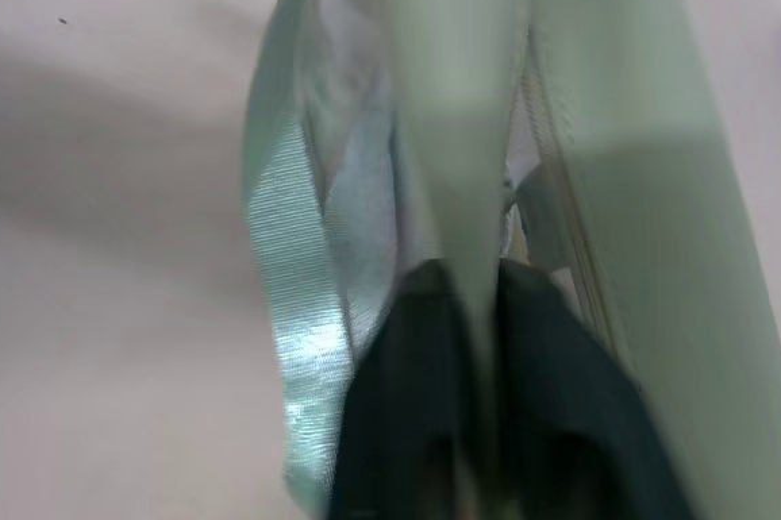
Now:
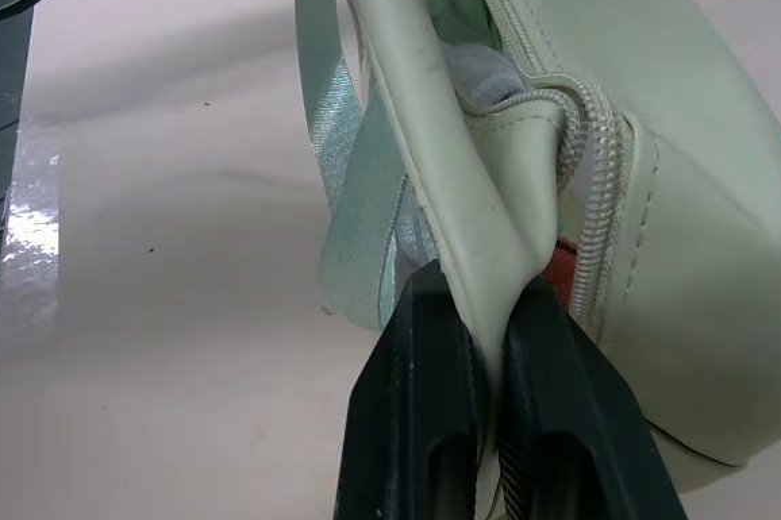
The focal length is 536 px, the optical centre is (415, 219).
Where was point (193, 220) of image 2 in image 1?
[67, 216]
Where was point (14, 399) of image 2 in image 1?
out of view
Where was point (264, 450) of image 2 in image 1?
[144, 508]
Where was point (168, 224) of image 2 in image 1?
[33, 217]
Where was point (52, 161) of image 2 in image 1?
out of view
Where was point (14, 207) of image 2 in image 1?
out of view
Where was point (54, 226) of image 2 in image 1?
out of view
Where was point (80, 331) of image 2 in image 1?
out of view
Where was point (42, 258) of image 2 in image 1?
out of view
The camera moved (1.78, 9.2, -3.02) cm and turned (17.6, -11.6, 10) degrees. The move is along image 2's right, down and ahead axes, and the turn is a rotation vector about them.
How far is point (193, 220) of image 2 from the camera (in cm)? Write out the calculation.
Same point in image 1: (67, 216)
Lens distortion: small
With the camera's turn undone = (67, 216) rotated by (-17.6, 11.6, -10) degrees = (208, 427)
Shift in y = 427 - 220 = 207 px
Pixels from centre = 427 - 219 = 208 px
Depth = (focal length * move down - pixels from centre * move ahead) / shift = (536 * 9.2 - 208 * (-3.02)) / 207 = (4931.2 - (-628.16)) / 207 = 5559.36 / 207 = 26.9 cm
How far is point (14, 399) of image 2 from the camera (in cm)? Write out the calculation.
Same point in image 1: out of view, so can't triangulate
Estimated depth ≈ 21.6 cm
